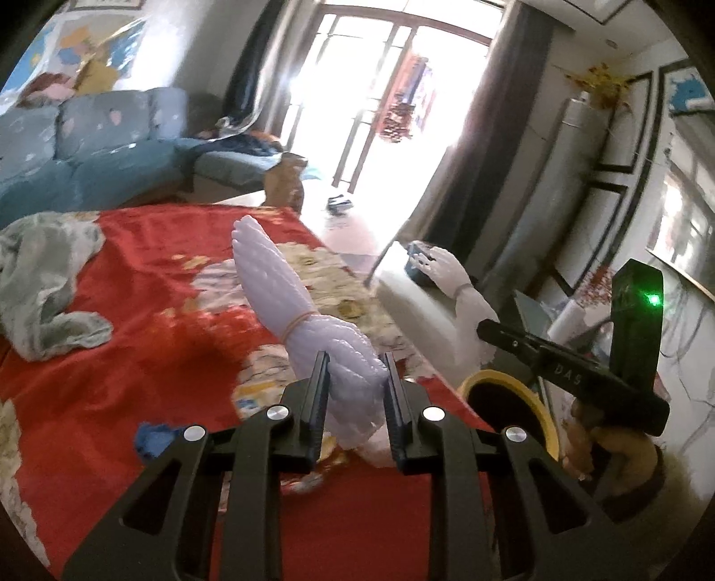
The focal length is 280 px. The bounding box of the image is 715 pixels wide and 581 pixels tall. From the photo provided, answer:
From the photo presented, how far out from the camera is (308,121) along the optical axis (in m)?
2.318

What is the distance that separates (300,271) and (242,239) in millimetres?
331

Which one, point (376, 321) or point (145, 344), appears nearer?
point (145, 344)

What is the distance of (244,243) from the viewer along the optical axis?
14.6cm

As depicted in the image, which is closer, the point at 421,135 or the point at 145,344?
the point at 145,344

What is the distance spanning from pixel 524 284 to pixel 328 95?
2.402m

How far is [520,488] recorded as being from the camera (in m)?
0.042

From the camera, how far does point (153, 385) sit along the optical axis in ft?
0.676

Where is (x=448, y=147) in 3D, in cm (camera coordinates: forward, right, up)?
(173.6, 68.0, 106.8)

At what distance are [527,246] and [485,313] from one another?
69.91 inches

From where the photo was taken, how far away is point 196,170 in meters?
1.619

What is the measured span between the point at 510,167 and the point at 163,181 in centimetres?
253.0

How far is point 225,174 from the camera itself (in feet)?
5.141

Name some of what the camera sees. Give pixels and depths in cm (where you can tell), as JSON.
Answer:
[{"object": "grey-green cloth", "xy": [44, 277]}, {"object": "red blanket", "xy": [134, 358], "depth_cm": 21.7}]

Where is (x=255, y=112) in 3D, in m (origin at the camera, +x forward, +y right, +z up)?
(2.034, -0.935, 1.686)

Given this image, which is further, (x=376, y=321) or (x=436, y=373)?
(x=376, y=321)

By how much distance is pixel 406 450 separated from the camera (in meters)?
0.063

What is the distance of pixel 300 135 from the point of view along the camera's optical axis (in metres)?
2.404
